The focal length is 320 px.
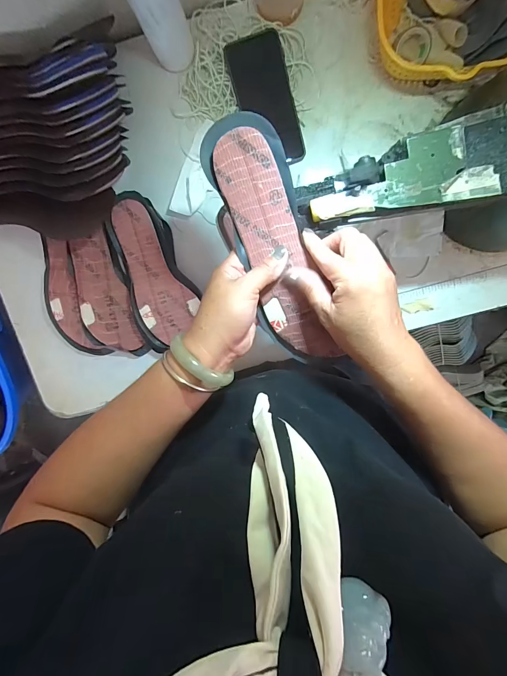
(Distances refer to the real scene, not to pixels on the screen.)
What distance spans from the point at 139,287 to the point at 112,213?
114mm

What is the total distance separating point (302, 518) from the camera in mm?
160

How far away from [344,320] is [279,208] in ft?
0.416

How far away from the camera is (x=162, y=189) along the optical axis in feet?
1.672

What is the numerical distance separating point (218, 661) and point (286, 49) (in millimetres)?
628

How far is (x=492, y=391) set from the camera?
120.4 cm

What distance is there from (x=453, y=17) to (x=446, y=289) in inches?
14.49

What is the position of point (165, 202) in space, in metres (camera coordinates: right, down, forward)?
(-0.140, -0.214, 0.512)

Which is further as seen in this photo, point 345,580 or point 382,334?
point 382,334

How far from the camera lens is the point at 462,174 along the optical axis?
32.2 centimetres

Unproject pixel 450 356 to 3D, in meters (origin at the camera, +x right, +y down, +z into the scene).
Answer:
(0.711, 0.068, 1.168)

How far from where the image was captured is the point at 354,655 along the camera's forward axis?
13.1cm

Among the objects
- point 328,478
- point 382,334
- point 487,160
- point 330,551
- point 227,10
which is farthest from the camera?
point 227,10

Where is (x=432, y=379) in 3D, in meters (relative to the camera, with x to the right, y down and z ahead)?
(0.160, 0.037, 0.290)

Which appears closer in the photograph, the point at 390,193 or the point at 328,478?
the point at 328,478

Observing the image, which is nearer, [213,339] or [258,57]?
[213,339]

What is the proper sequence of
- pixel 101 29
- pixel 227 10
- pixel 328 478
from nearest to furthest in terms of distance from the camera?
pixel 328 478 < pixel 101 29 < pixel 227 10

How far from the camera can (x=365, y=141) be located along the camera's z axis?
0.486 m

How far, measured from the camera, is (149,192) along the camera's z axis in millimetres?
497

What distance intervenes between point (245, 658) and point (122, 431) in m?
0.204

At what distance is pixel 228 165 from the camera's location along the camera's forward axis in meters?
0.300

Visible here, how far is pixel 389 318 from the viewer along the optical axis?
278 millimetres

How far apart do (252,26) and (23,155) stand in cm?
36.4
